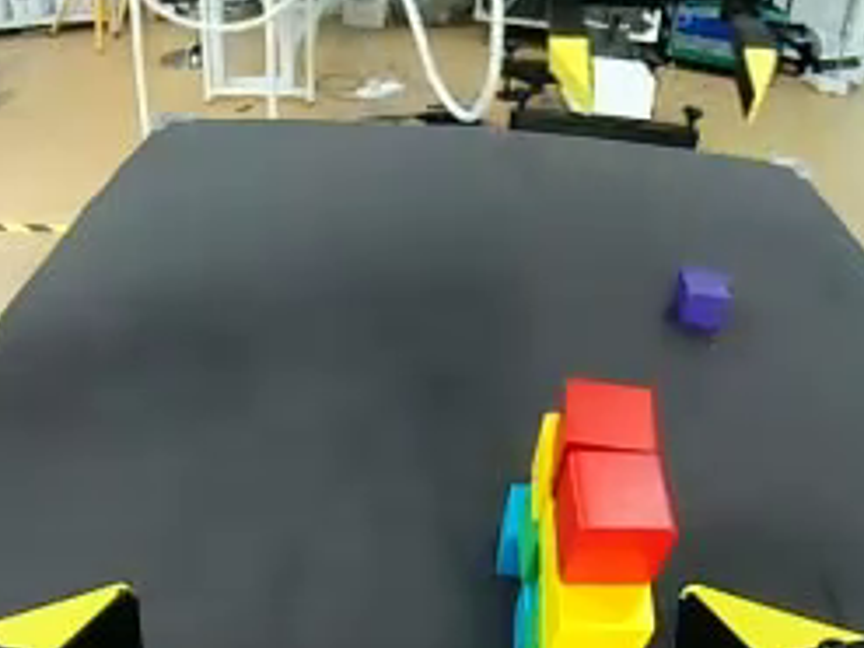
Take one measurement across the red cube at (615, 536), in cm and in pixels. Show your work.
True span ≈ 3.9 cm
Opposite edges: (615, 453), (615, 583)
Span in the image = 583 - 453 = 130 px
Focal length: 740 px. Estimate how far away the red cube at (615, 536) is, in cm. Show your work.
Depth = focal length × true span / span in the image = 740 × 3.9 / 130 = 22.2 cm
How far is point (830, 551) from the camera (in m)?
0.333
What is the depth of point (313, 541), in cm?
32.9
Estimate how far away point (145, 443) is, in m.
0.370
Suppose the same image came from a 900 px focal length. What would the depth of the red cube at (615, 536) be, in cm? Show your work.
Depth = focal length × true span / span in the image = 900 × 3.9 / 130 = 27.0 cm
